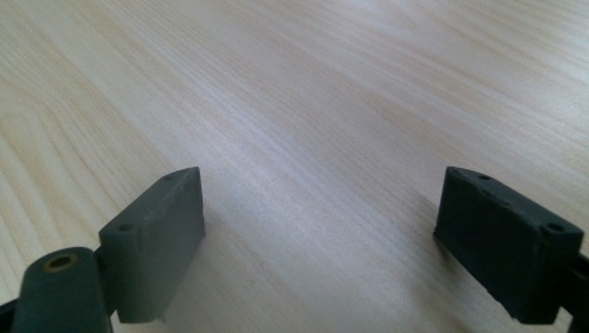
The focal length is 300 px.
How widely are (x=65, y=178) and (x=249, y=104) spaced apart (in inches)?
2.94

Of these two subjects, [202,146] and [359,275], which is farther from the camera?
[202,146]

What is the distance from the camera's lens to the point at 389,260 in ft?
0.319

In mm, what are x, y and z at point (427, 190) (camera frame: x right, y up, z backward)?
(48, -9, -109)

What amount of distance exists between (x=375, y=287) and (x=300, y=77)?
92 millimetres

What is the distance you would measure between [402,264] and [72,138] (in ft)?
0.436

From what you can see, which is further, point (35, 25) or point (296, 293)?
point (35, 25)

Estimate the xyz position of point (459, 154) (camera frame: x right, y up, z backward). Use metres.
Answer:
(0.064, 0.004, -0.116)

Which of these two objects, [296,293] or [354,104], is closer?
[296,293]

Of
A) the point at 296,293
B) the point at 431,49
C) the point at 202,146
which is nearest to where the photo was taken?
the point at 296,293

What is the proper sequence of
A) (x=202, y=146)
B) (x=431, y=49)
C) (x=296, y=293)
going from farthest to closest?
1. (x=431, y=49)
2. (x=202, y=146)
3. (x=296, y=293)

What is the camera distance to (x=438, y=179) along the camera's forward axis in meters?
0.111

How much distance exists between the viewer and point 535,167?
11.4 centimetres

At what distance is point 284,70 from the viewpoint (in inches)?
5.43

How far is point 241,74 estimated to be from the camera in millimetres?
137

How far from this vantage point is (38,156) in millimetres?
116

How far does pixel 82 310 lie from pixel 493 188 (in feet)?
0.284

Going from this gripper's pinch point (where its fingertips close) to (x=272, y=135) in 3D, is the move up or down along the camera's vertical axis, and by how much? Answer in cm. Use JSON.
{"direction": "up", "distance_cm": 1.9}

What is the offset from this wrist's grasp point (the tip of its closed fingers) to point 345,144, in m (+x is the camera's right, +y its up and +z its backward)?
(0.011, 0.015, -0.006)

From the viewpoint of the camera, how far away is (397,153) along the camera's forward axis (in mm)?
117

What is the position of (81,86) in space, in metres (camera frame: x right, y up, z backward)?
(-0.095, 0.035, -0.133)

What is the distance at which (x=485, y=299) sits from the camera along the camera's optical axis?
92 millimetres

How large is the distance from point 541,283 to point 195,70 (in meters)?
0.140

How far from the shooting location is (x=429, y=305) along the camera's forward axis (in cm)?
9.1

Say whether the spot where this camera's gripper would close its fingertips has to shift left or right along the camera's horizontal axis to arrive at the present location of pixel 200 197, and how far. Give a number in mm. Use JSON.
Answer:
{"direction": "left", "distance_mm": 36}

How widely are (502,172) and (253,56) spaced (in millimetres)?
116

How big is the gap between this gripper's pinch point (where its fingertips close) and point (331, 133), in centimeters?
2.2
